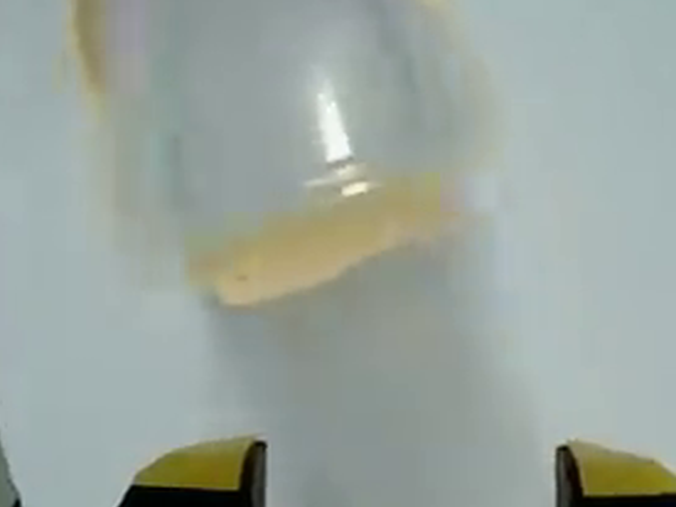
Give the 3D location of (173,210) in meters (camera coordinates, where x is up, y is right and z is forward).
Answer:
(0.017, -0.069, 0.211)

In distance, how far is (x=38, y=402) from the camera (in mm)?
201

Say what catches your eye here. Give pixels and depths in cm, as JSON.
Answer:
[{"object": "container", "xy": [271, 87], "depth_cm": 21.7}]

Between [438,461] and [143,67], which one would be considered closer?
[438,461]

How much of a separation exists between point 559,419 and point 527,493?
3.1cm

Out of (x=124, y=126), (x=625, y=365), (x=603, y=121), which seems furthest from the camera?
(x=124, y=126)

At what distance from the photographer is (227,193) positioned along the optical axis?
20.9cm

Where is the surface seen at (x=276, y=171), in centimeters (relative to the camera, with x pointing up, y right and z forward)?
(3.3, -2.5, 20.8)

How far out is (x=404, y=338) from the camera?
188mm

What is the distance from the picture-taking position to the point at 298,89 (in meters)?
0.215

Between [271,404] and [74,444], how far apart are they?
94 mm

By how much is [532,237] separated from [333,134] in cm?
9.0

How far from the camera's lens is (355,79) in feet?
0.698

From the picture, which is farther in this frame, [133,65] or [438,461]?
[133,65]

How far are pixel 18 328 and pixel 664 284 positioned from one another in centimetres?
28.2

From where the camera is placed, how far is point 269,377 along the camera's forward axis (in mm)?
191

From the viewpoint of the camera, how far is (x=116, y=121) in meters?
0.224

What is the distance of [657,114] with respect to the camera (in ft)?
0.634
